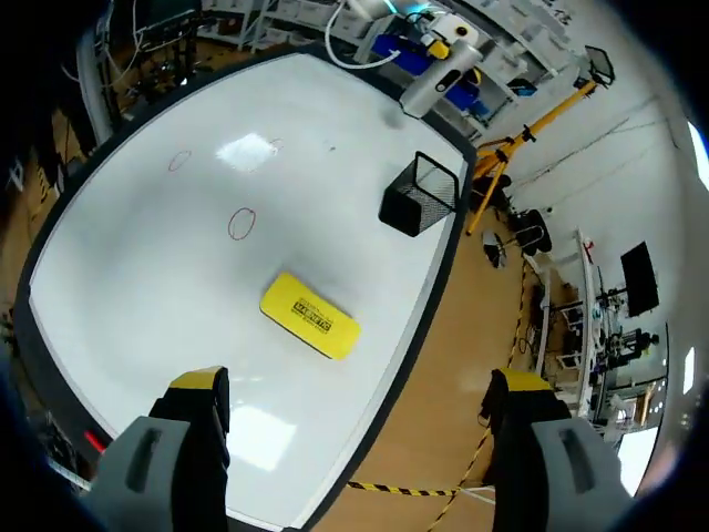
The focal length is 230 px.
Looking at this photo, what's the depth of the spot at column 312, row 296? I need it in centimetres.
About 25 centimeters.
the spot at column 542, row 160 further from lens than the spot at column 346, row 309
yes
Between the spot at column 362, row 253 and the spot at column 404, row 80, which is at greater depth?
The farther one is the spot at column 404, row 80.
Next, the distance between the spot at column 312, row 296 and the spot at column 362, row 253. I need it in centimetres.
Around 10 centimeters, point to point.
